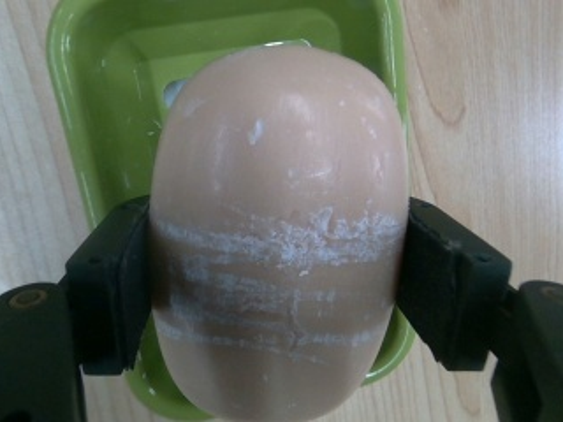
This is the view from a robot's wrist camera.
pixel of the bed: can't see any bed
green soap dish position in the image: (87, 106)
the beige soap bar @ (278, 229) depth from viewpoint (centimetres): 6.2
